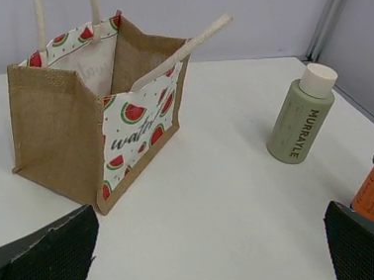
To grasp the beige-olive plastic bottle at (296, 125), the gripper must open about 65 mm.
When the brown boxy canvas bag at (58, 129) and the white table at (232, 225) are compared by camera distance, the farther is the white table.
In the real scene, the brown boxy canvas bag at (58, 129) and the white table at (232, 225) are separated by 241 mm, point to point.
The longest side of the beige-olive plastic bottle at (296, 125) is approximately 161 mm.
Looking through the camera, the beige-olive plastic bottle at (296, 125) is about 580 mm away.
